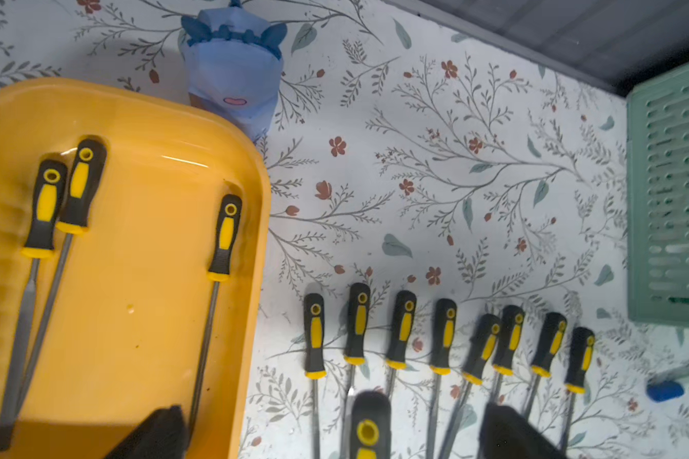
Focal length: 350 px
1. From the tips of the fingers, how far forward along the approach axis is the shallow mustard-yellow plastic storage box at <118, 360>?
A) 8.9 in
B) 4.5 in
B) 4.5 in
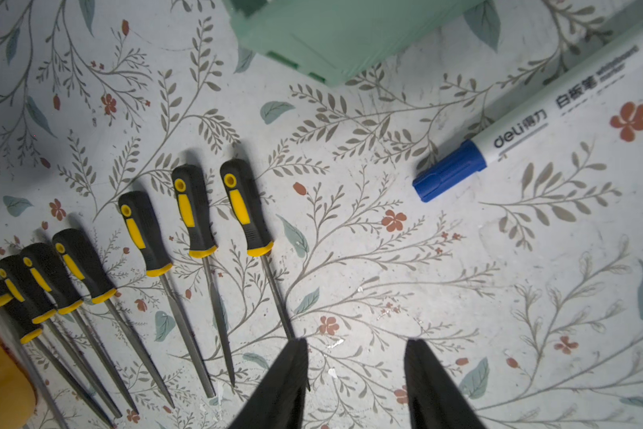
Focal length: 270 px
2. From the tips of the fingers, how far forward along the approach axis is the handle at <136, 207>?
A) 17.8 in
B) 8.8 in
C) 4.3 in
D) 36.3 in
C) 4.3 in
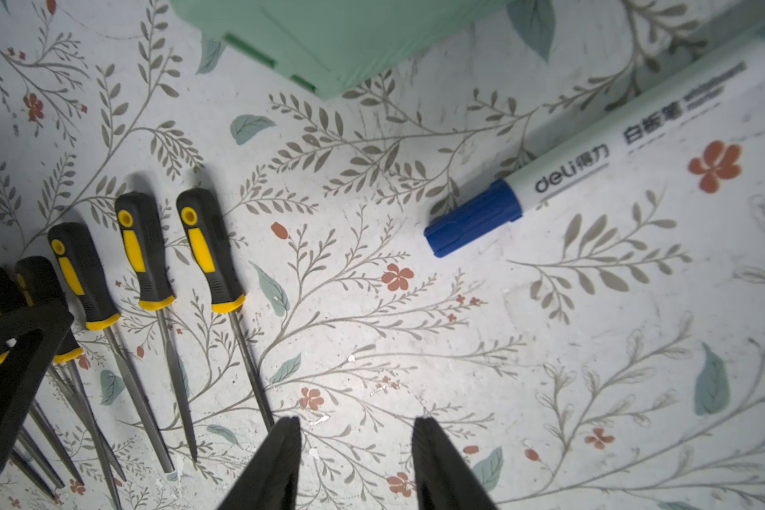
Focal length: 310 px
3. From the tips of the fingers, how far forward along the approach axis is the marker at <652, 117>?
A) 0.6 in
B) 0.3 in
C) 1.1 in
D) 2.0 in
D) 2.0 in
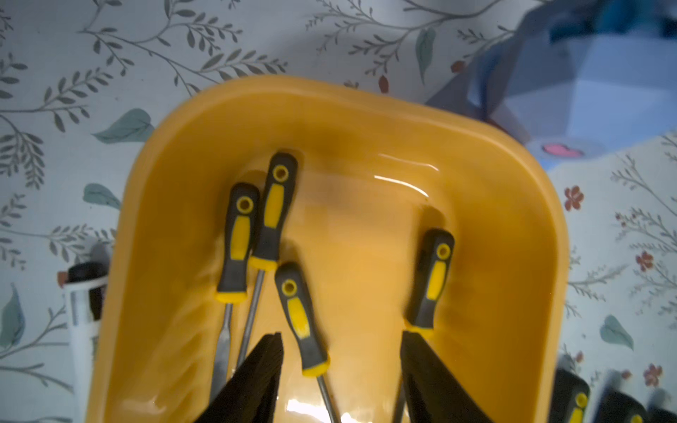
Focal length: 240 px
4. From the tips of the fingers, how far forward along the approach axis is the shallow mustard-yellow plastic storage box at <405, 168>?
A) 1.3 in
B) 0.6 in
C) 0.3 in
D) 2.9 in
D) 2.9 in
